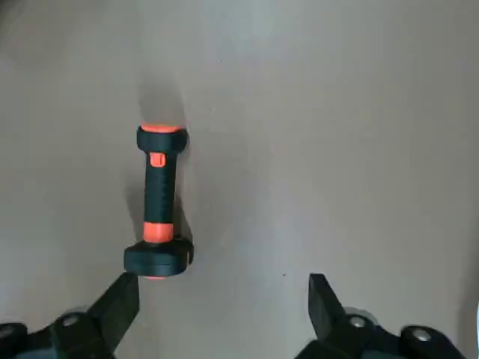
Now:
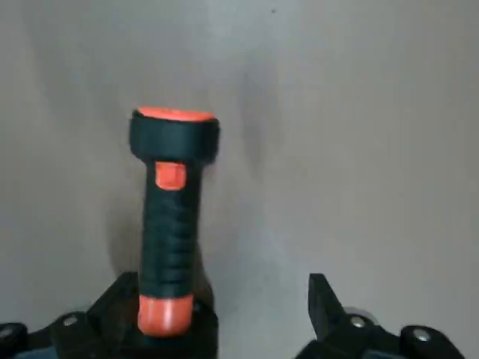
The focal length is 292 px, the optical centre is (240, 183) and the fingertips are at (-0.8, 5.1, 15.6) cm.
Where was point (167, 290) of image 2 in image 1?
[158, 219]
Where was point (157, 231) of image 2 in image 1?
[152, 188]
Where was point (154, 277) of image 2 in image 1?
[151, 211]
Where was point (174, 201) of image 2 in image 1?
[160, 172]
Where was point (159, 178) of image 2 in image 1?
[151, 161]
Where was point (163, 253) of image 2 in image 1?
[155, 199]
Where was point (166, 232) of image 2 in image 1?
[157, 189]
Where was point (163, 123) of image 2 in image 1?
[152, 134]
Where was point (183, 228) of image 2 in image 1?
[166, 186]
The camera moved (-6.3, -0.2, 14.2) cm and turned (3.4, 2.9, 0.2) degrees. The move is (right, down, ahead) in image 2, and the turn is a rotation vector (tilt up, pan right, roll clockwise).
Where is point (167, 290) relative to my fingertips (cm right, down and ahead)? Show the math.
Match in image 1: (158, 219)
Lens distortion: small
With the camera's turn undone = (158, 219) rotated by (-3.4, -2.9, -0.2) degrees = (141, 238)
Disparity in y = 238 - 290 = -52 px
Pixels from centre = 238 - 183 = 55 px
Depth = (focal length * move down - pixels from centre * move ahead) / disparity = (292 * (-0.2) - 55 * 14.2) / (-52) = (-58.4 - 781) / (-52) = -839.4 / (-52) = 16.1 cm
Right of the camera = (x - centre x) * depth / focal length = (167 - 240) * 16.1 / 292 = -4.0 cm
Down from the camera = (y - centre y) * depth / focal length = (290 - 183) * 16.1 / 292 = 5.9 cm
From the fingertips = (right, down, depth) - fingertips = (-4.0, 5.9, 16.1) - (-0.8, 5.1, 15.6) = (-3.2, 0.8, 0.5) cm
If I closed now, would that point be between the fingertips? maybe
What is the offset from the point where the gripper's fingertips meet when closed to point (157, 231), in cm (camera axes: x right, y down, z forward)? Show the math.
Match in image 1: (152, 188)
Lens distortion: small
With the camera's turn undone = (152, 188) rotated by (-3.4, -2.9, -0.2) degrees = (135, 206)
Disparity in y = 206 - 231 = -25 px
Pixels from centre = 206 - 183 = 23 px
Depth = (focal length * move down - pixels from centre * move ahead) / disparity = (292 * (-0.2) - 23 * 14.2) / (-25) = (-58.4 - 326.6) / (-25) = -385 / (-25) = 15.4 cm
Right of the camera = (x - centre x) * depth / focal length = (157 - 240) * 15.4 / 292 = -4.4 cm
Down from the camera = (y - centre y) * depth / focal length = (231 - 183) * 15.4 / 292 = 2.5 cm
From the fingertips = (right, down, depth) - fingertips = (-4.4, 2.5, 15.4) - (-0.8, 5.1, 15.6) = (-3.6, -2.6, -0.2) cm
If I closed now, would that point be between the fingertips? no
